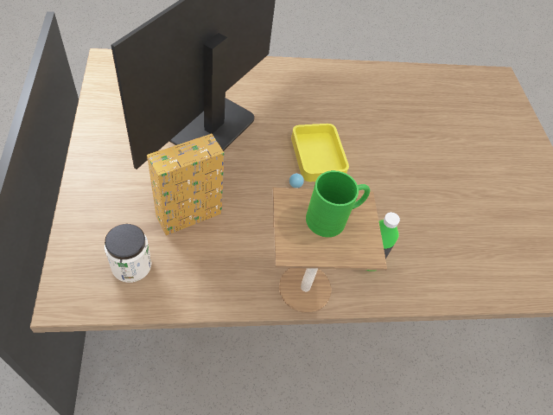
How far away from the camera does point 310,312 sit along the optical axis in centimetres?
105.4

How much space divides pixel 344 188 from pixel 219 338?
1094 millimetres

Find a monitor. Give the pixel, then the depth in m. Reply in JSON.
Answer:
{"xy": [189, 72], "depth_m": 1.104}

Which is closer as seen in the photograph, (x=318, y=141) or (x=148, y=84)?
(x=148, y=84)

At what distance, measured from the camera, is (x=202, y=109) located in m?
1.25

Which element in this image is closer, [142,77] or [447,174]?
[142,77]

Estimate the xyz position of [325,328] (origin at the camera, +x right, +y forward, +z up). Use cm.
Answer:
(18.1, 184.2, -44.8)

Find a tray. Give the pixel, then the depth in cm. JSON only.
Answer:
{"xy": [318, 150], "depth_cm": 132.5}

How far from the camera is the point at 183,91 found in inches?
44.24

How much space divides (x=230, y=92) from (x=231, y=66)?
0.16m

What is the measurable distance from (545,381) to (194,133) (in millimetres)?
1551

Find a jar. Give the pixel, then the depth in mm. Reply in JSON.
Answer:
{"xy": [128, 252], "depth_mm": 967}

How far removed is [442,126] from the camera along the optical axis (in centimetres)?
143.7

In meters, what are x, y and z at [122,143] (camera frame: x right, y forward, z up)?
(-0.394, 1.266, 0.164)

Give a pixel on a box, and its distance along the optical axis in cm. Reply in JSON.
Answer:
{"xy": [187, 182], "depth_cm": 101.2}

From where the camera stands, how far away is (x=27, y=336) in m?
1.17

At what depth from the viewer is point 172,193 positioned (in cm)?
101.3

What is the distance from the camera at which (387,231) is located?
1021 mm

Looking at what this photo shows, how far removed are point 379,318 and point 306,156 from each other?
465 millimetres

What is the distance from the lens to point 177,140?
4.195 feet

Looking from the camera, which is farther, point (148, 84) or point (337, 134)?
point (337, 134)
